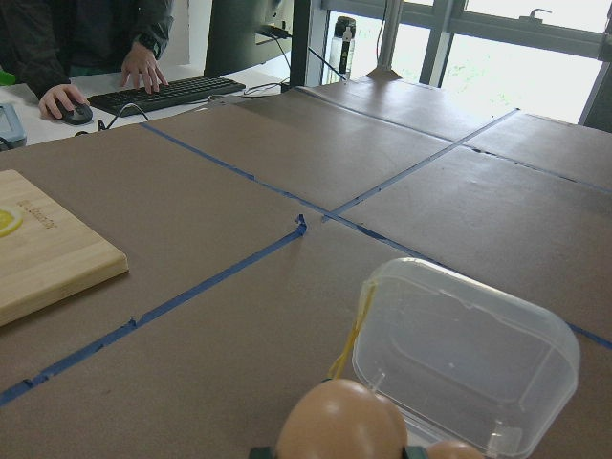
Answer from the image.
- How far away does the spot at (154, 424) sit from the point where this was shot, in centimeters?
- The depth is 28.1 cm.
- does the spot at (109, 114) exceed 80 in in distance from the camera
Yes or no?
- no
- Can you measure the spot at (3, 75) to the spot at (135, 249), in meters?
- 0.972 m
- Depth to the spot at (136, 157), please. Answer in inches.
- The camera is 24.7 in from the spot at (136, 157).
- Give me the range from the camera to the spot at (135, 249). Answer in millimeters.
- That's 439 mm.
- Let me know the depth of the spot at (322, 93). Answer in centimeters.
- Looks like 103.8 cm.
